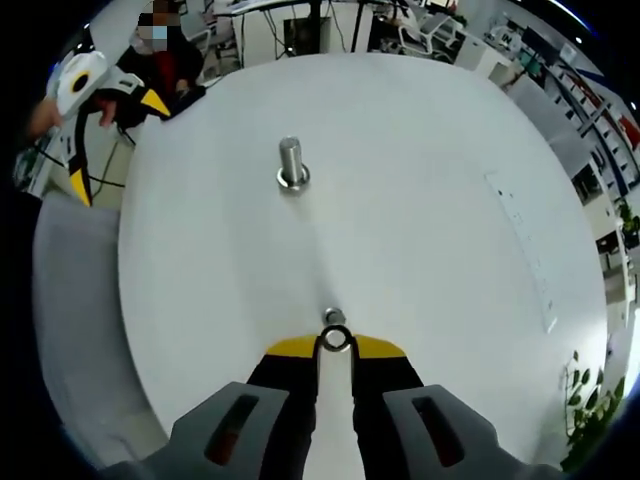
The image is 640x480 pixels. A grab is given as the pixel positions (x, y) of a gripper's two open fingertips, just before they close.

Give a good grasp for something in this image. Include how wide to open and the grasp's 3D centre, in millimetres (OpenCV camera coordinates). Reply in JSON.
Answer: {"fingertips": [[272, 167], [312, 161]], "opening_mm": 40, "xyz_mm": [-35, -80, 198]}

